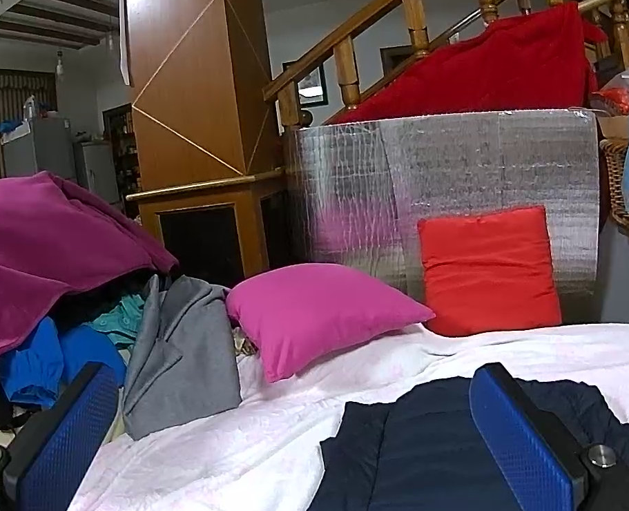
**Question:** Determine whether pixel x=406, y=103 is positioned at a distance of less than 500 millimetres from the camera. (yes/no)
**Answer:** no

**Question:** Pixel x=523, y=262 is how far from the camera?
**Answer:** 1089 millimetres

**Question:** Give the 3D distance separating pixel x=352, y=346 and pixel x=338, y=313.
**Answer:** 105 millimetres

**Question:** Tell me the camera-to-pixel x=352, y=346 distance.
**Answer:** 909 millimetres

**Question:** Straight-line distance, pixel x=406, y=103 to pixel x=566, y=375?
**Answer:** 866 millimetres

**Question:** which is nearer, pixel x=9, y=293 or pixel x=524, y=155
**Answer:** pixel x=9, y=293

